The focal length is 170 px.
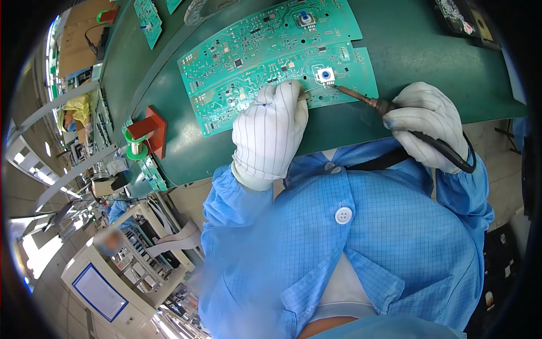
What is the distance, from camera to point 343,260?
16.7 cm

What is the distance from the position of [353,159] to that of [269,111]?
0.18 metres

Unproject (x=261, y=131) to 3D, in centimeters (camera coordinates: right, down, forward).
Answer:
(-1.1, -4.8, 18.3)

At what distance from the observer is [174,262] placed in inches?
41.20

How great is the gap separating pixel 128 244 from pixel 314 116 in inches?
49.26

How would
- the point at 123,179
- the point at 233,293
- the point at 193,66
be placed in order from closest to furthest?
the point at 233,293 < the point at 193,66 < the point at 123,179

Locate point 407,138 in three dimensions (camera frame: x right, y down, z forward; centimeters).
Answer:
(14.5, -4.0, 14.0)

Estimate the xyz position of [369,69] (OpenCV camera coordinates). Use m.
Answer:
(0.122, -0.133, 0.162)

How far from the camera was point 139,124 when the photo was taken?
0.35m

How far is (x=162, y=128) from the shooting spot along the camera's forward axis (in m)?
0.38

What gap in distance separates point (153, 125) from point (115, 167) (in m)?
0.59

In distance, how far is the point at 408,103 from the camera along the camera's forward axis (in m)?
0.13

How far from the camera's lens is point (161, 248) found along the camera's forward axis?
0.93m

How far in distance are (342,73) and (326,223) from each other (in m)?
0.18

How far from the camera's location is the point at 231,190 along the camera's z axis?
236 millimetres

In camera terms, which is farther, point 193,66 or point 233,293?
point 193,66

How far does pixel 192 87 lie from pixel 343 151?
0.29 metres

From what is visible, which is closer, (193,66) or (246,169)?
(246,169)

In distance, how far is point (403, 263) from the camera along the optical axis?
12.9 cm

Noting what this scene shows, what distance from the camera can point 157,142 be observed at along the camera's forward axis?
41.4cm

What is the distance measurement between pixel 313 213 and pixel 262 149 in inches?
3.73

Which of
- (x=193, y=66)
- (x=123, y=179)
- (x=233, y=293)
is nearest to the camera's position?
(x=233, y=293)
